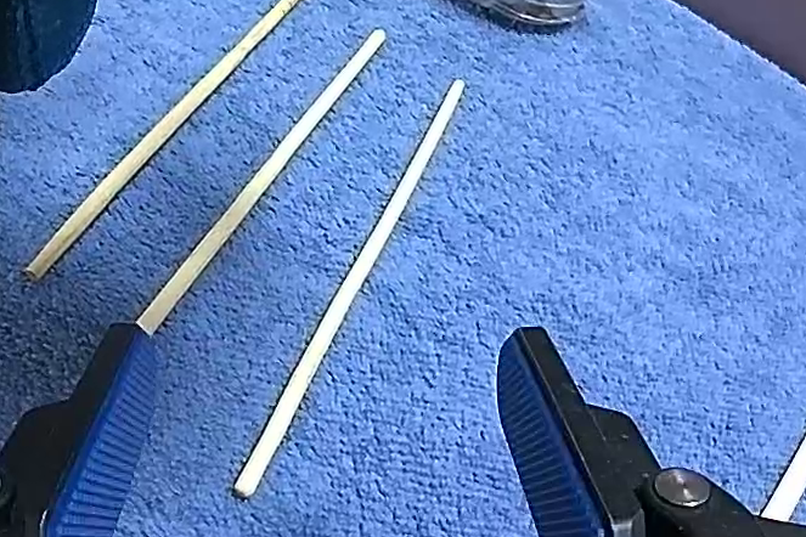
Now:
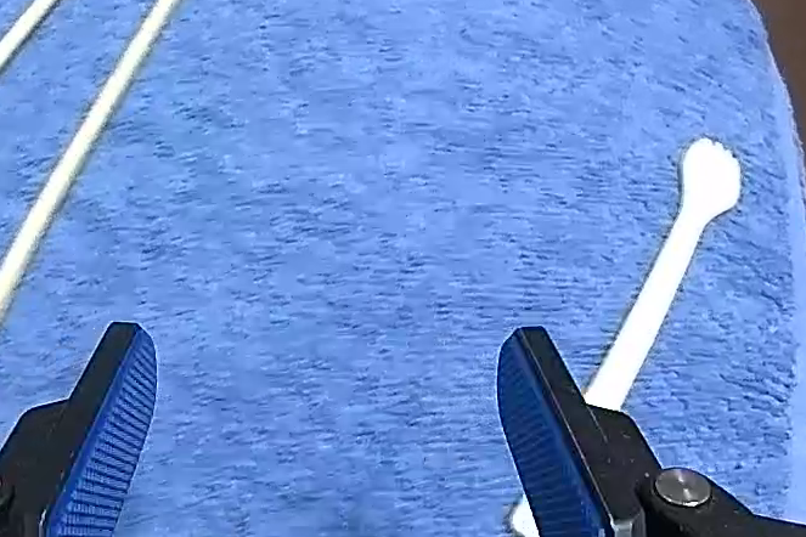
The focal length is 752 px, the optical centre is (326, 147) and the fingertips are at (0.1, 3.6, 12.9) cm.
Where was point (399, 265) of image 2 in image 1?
[636, 379]
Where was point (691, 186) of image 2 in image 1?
out of view
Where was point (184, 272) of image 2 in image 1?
[469, 364]
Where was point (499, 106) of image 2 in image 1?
[712, 248]
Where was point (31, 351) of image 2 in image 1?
[335, 419]
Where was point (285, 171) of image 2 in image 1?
[549, 284]
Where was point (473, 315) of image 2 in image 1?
[688, 429]
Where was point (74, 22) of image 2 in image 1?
[362, 112]
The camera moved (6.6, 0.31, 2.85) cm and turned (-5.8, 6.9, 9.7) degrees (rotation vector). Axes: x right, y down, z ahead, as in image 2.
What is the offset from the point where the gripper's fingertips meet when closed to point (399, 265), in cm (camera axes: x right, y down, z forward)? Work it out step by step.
In image 1: (636, 379)
Lens distortion: too large to triangulate
Depth ≈ 22.4 cm
Right of the camera = (x − centre x) × depth ÷ focal length = (399 − 326) × 22.4 ÷ 752 = 2.2 cm
Down from the camera = (y − centre y) × depth ÷ focal length = (265 − 147) × 22.4 ÷ 752 = 3.5 cm
Offset = (right, down, depth) − fingertips = (2.2, 3.5, 22.4) − (0.1, 3.6, 12.9) = (2.1, -0.1, 9.5) cm
Between the fingers? no
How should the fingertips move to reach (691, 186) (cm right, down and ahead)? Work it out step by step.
In image 1: out of view, so can't triangulate
Depth ≈ 27.2 cm
Right of the camera ≈ 14.4 cm
Down from the camera ≈ 1.5 cm
Offset = (right, down, depth) − fingertips = (14.4, 1.5, 27.2) − (0.1, 3.6, 12.9) = (14.3, -2.1, 14.3) cm
Between the fingers? no
